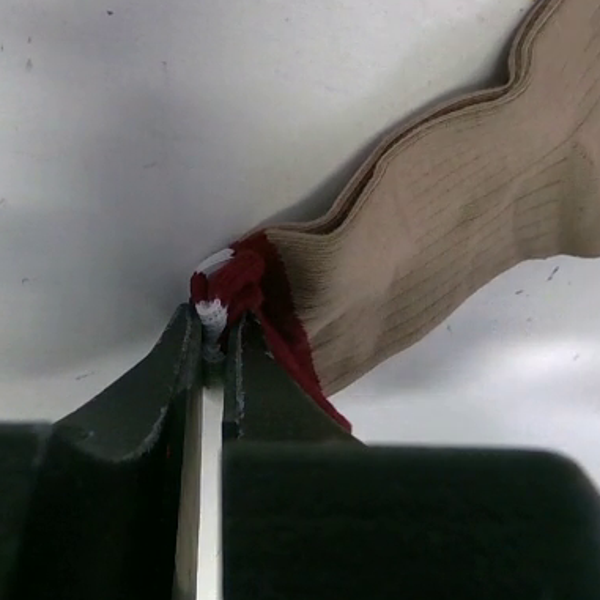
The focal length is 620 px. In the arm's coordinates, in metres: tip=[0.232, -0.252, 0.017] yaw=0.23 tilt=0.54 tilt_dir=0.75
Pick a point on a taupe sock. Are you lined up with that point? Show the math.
Taupe sock: pixel (503, 177)
Where the gripper would land: (206, 298)
Error right in the picture ~ 0.085 m
Error up in the picture ~ 0.019 m
Picture right, in the arm's axes = (cos(yaw), sin(yaw)) = (cos(0.23), sin(0.23)) = (0.974, 0.228)
Picture up, in the arm's axes = (-sin(yaw), cos(yaw)) = (-0.228, 0.974)
Move = error right * picture right + error up * picture up = 0.085 * (0.974, 0.228) + 0.019 * (-0.228, 0.974) = (0.078, 0.038) m
New position = tip + move = (0.232, -0.252) + (0.078, 0.038) = (0.310, -0.214) m
Length of the move = sqrt(0.078**2 + 0.038**2) = 0.087 m
Lined up (within 0.02 m)? 0.087 >= 0.02, so no
